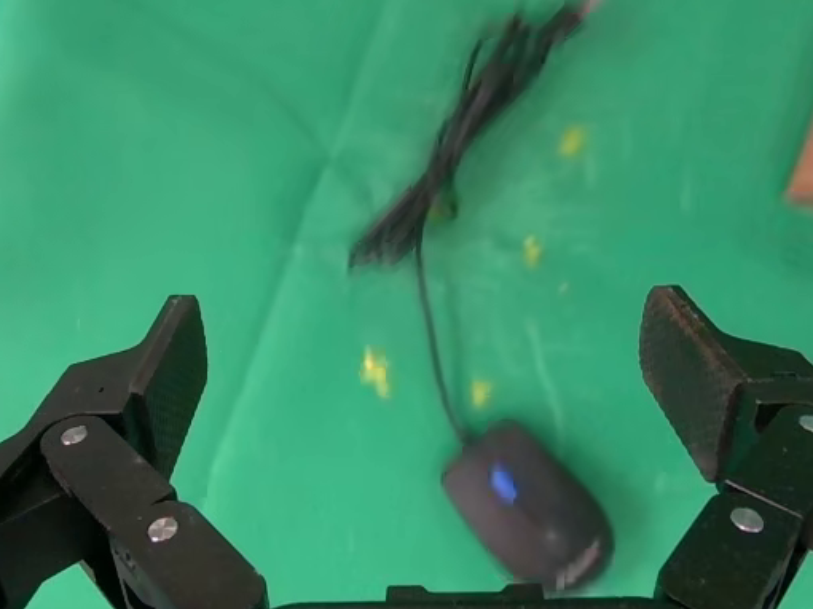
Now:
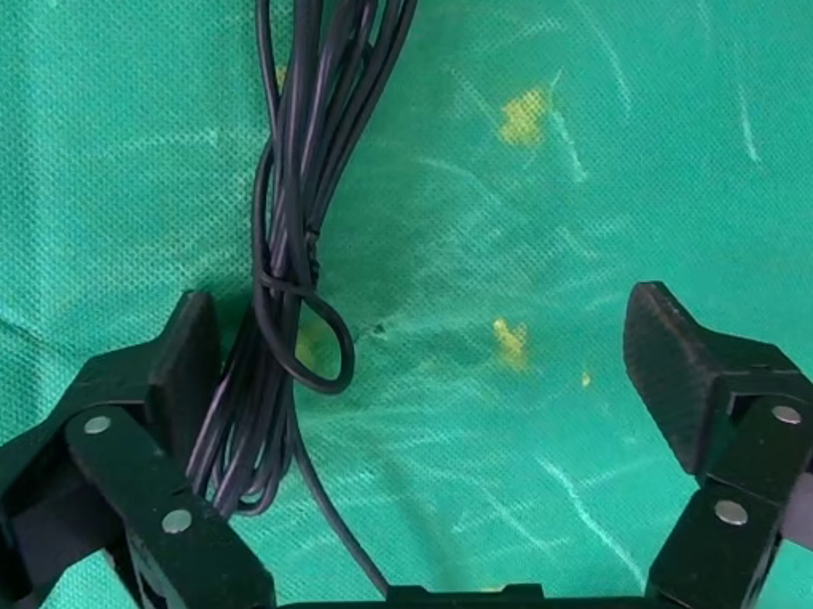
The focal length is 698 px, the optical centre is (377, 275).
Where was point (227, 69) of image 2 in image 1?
[449, 73]
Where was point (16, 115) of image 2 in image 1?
[360, 61]
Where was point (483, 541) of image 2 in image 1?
[484, 351]
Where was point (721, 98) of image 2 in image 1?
[675, 170]
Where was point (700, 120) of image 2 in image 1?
[661, 177]
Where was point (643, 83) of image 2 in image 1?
[636, 148]
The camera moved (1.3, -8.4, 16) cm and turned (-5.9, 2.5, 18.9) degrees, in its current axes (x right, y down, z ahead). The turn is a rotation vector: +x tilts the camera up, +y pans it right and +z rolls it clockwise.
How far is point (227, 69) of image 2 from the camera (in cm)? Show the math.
Same point in image 1: (449, 73)
Lens distortion: small
Without the rotation = (449, 73) rotated by (5.9, -2.5, -18.9) degrees = (337, -14)
Parallax in x = 337 − 227 = 110 px
Pixels from centre = 337 − 377 = -40 px
Depth = (focal length × move right − pixels from centre × move ahead) / parallax = (698 × 1.3 − (-40) × 16) / 110 = (907.4 − (-640)) / 110 = 1547.4 / 110 = 14.1 cm
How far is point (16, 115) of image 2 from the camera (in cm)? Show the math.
Same point in image 1: (360, 61)
Lens distortion: small
Without the rotation = (360, 61) rotated by (5.9, -2.5, -18.9) degrees = (245, 3)
Parallax in x = 245 − 16 = 229 px
Pixels from centre = 245 − 377 = -132 px
Depth = (focal length × move right − pixels from centre × move ahead) / parallax = (698 × 1.3 − (-132) × 16) / 229 = (907.4 − (-2112)) / 229 = 3019.4 / 229 = 13.2 cm
